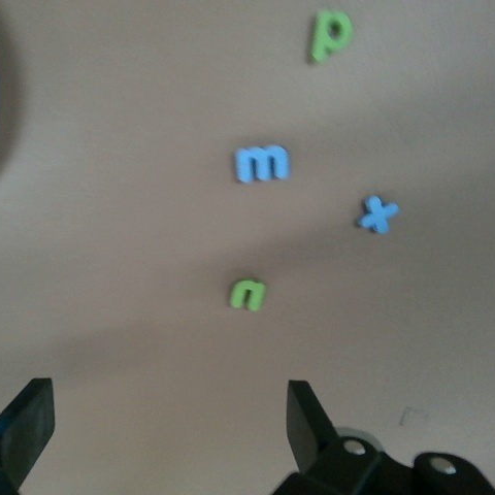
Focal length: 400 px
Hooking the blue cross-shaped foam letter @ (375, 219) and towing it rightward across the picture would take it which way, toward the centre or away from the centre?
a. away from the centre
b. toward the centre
a.

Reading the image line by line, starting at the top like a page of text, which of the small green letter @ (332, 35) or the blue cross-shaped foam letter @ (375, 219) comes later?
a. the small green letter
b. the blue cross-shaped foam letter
b.

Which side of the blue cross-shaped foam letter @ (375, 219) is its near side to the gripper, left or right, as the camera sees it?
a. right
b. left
b.

